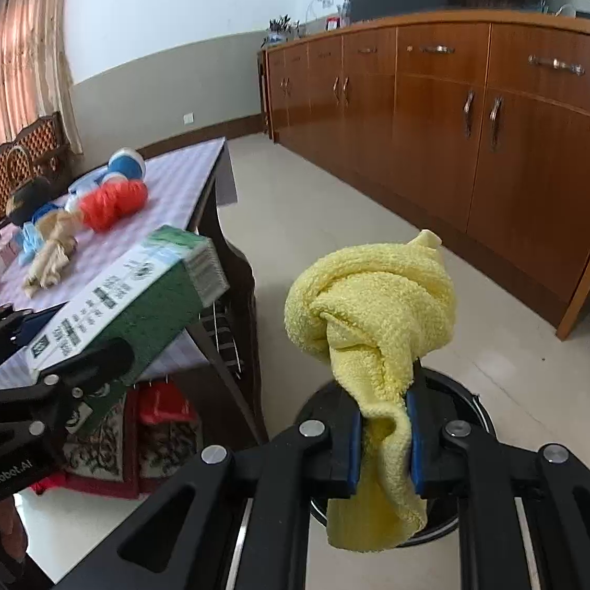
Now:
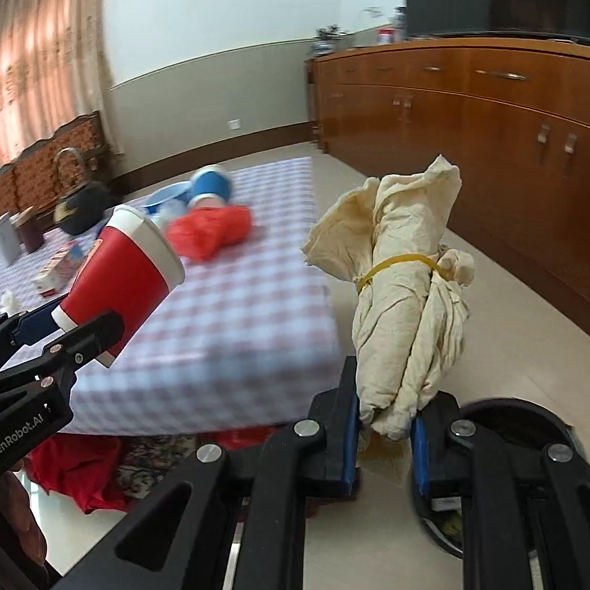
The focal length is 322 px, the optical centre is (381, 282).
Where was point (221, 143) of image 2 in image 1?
[175, 138]
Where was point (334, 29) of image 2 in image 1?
[286, 20]
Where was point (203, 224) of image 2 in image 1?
[101, 197]
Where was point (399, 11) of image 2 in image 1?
out of view
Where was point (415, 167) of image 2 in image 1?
[354, 151]
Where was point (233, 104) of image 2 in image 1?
[186, 98]
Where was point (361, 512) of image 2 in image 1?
hidden
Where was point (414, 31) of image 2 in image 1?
[356, 16]
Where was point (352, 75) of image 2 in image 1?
[297, 64]
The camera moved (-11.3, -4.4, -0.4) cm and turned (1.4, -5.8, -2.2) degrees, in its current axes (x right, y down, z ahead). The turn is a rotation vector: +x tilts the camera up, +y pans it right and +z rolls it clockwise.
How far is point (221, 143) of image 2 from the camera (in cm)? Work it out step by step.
Match in image 1: (175, 138)
Lens distortion: too large to triangulate
Depth by eye ≈ 230.1 cm
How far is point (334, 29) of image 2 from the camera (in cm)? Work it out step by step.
Match in image 1: (286, 20)
Lens distortion: too large to triangulate
Depth by eye ≈ 190.0 cm
